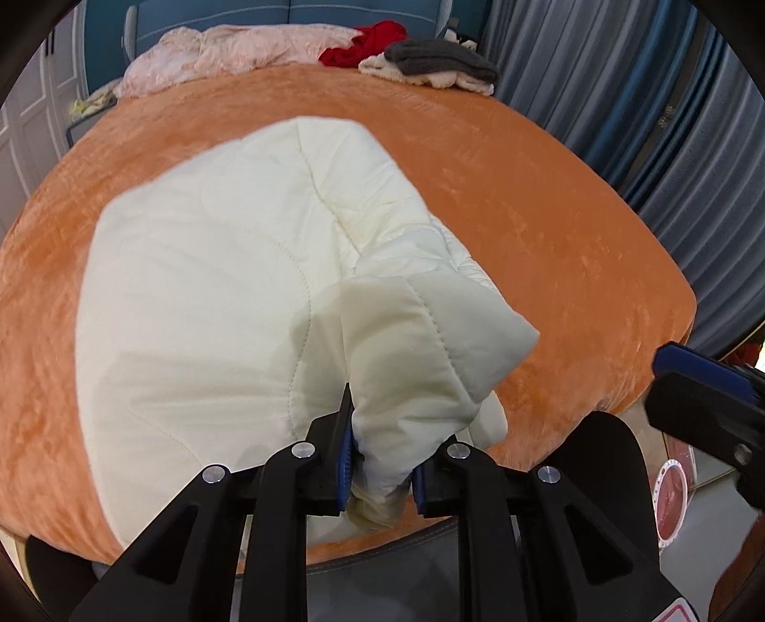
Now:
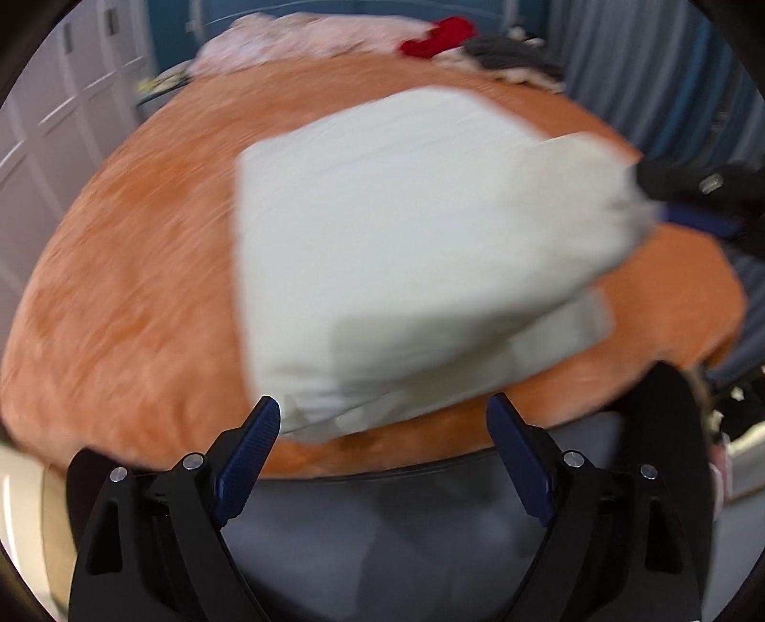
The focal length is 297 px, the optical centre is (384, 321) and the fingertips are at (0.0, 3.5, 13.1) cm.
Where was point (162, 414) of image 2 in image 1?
[73, 517]
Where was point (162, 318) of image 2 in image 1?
[54, 420]
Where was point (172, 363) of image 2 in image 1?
[68, 469]
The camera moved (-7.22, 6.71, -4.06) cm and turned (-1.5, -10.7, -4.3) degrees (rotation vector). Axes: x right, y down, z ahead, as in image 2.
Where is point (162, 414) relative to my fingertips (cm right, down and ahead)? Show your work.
In image 1: (73, 517)
Lens distortion: too large to triangulate
Estimated depth ≈ 17.9 cm
Right of the camera ≈ -17.7 cm
Down from the camera ≈ 7.4 cm
From the fingertips = (right, down, depth) - fingertips = (-17.7, 7.4, 17.9) - (0.0, 3.5, 13.1) = (-17.7, 3.9, 4.8) cm
Between the fingers? no
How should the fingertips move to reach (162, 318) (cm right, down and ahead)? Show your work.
In image 1: (54, 420)
Lens distortion: too large to triangulate
Estimated depth ≈ 22.2 cm
Right of the camera ≈ -21.0 cm
Down from the camera ≈ -0.2 cm
From the fingertips = (right, down, depth) - fingertips = (-21.0, -0.2, 22.2) - (0.0, 3.5, 13.1) = (-21.0, -3.7, 9.1) cm
Between the fingers? no
